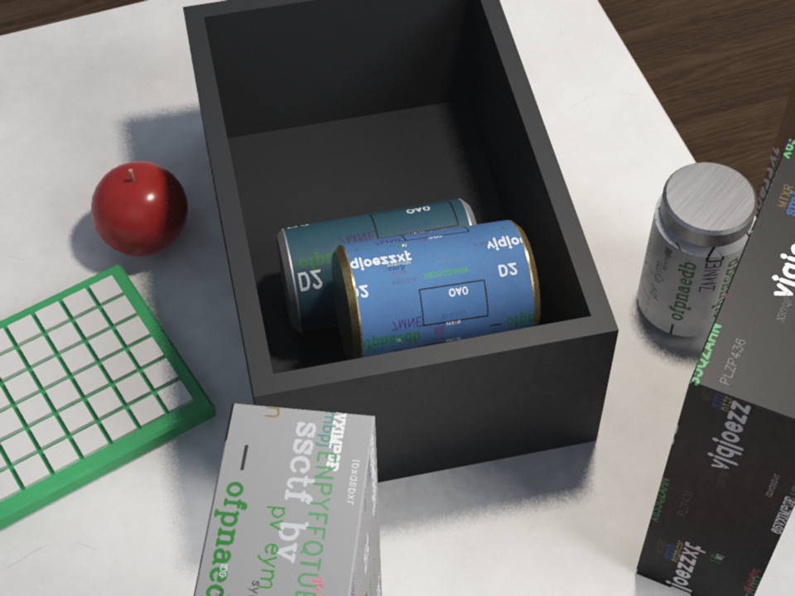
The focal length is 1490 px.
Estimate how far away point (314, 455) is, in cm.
59.3
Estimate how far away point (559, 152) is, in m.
1.041
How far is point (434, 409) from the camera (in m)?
0.836
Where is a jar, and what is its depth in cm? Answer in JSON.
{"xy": [695, 247], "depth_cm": 87.5}
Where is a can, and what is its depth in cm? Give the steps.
Pixel: (434, 287)
Opposite edges: (334, 304), (535, 267)
Size in the image = √((535 − 334)² + (304 − 267)²) = 204 px
Physical size ≈ 12.1 cm
Distance from the camera = focal length × physical size ÷ size in the image = 1490 × 12.1 ÷ 204 = 88.4 cm
